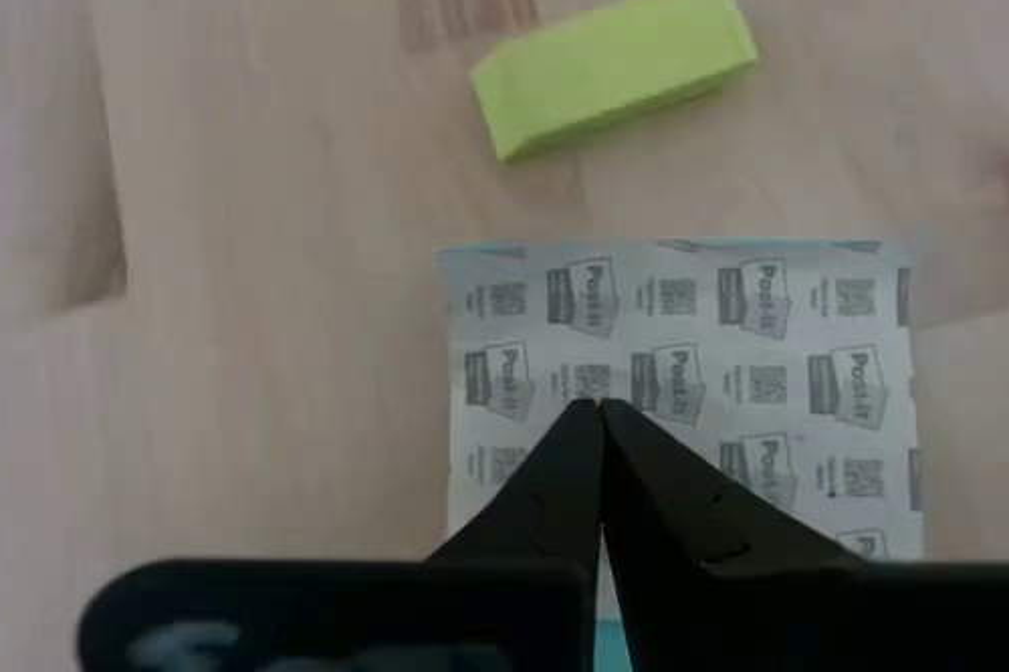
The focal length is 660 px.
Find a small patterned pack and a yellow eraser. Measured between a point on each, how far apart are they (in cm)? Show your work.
Small patterned pack: at (731, 382), depth ≈ 11.4 cm
Yellow eraser: at (614, 63), depth ≈ 12.0 cm
Offset across the image ≈ 6.1 cm
Depth offset = 12.0 - 11.4 = 0.6 cm
Distance = √(offset across the image² + depth offset²) = √(6.1² + 0.6²) = 6.1 cm
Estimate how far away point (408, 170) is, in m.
0.128
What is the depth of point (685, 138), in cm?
12.2
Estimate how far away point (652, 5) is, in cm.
12.0
